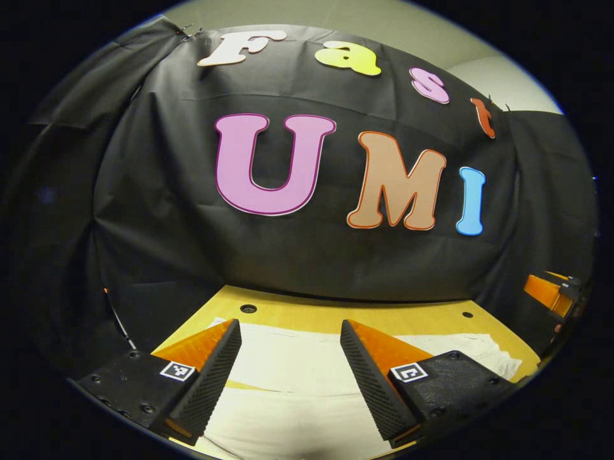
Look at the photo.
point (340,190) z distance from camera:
501 millimetres.
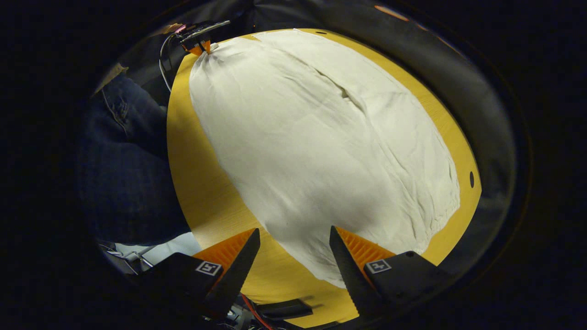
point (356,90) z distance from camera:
219 millimetres.
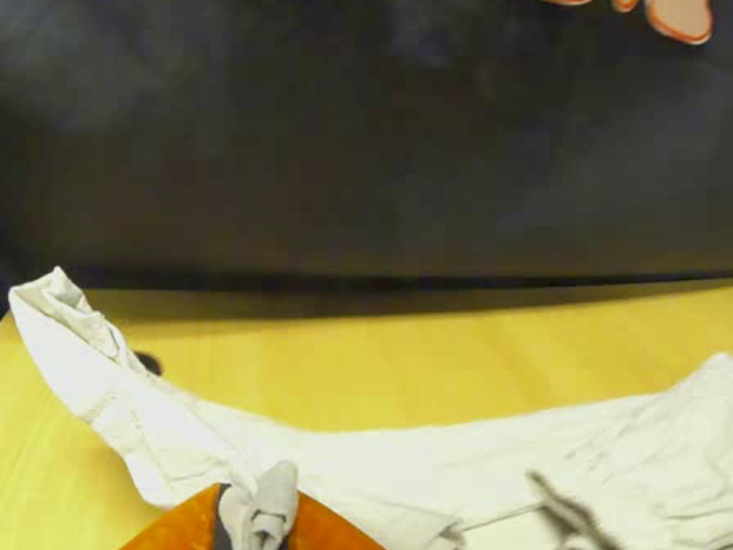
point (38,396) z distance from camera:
325 millimetres.
